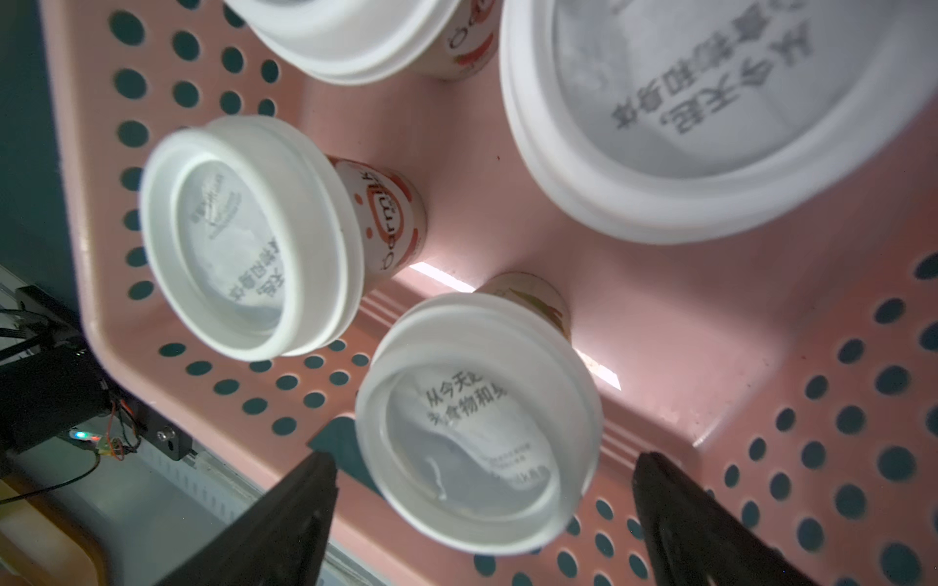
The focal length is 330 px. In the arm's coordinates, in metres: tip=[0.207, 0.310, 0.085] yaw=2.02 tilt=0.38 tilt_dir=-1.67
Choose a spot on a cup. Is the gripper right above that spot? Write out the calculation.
Cup: pixel (457, 406)
Spot straight below the gripper: (478, 474)
Offset right in the picture ≈ -0.004 m
Offset up in the picture ≈ 0.023 m
Picture right, in the arm's axes = (cos(yaw), sin(yaw)) = (cos(2.02), sin(2.02)) = (-0.434, 0.901)
Picture up, in the arm's axes = (-sin(yaw), cos(yaw)) = (-0.901, -0.434)
Move = offset right × picture right + offset up × picture up = -0.004 × (-0.434, 0.901) + 0.023 × (-0.901, -0.434) = (-0.019, -0.014) m
Goal = tip + move = (0.207, 0.310) + (-0.019, -0.014) = (0.188, 0.296) m
Length of the move = √((-0.019)² + (-0.014)²) = 0.024 m
Lined up (within 0.02 m)? 0.024 ≥ 0.02, so no
